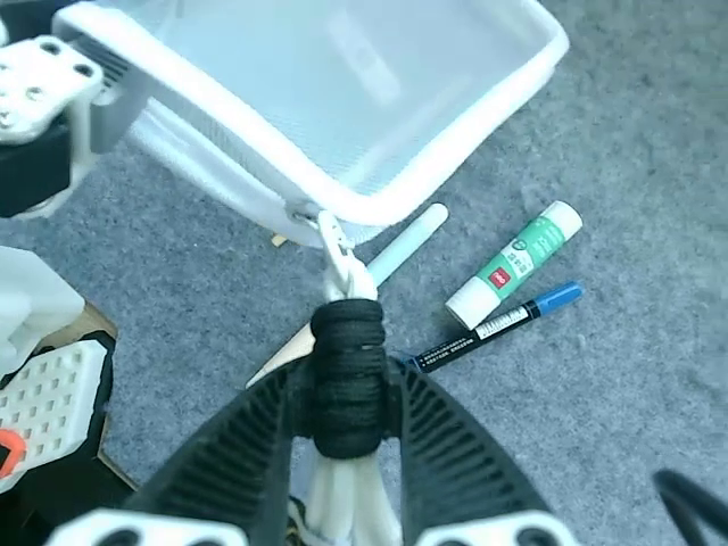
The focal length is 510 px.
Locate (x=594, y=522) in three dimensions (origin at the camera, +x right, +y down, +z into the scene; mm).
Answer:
(113, 130, 269)

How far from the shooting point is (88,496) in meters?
0.266

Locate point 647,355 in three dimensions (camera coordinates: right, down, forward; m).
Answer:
(0.145, 0.044, 0.276)

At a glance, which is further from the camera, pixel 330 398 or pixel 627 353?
pixel 627 353

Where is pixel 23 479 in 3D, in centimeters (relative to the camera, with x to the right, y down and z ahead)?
(-18.4, 10.7, 26.6)

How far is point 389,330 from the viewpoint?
0.906 feet

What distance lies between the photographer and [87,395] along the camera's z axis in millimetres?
261

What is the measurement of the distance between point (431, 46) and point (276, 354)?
188 mm

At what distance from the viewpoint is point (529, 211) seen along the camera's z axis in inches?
11.10

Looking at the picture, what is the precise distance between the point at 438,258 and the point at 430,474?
19.7cm

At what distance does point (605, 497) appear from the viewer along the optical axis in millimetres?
270

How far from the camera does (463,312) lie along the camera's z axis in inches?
10.21

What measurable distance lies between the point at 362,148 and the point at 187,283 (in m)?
0.119

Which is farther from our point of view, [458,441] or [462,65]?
[462,65]

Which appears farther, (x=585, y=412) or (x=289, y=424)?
(x=585, y=412)

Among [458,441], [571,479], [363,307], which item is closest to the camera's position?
[458,441]

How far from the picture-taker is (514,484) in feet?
0.282

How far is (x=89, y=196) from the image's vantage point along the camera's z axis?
0.282m

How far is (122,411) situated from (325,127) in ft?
0.608

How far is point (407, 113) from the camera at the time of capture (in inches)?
11.00

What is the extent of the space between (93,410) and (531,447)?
0.752 ft

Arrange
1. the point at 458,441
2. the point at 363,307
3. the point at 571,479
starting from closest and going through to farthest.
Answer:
the point at 458,441 < the point at 363,307 < the point at 571,479

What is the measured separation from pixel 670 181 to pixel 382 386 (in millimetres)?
245
